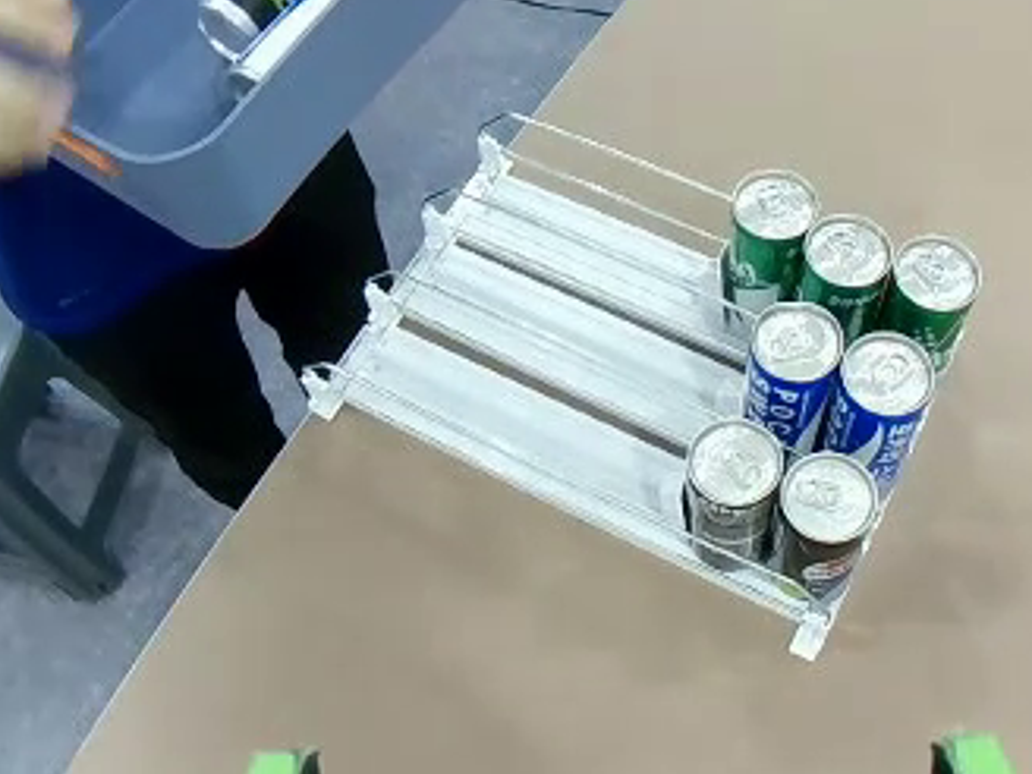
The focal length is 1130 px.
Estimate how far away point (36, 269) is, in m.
0.78
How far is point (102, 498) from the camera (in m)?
1.63
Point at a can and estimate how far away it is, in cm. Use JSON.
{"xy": [797, 341], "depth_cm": 61.4}
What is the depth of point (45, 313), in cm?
82.9
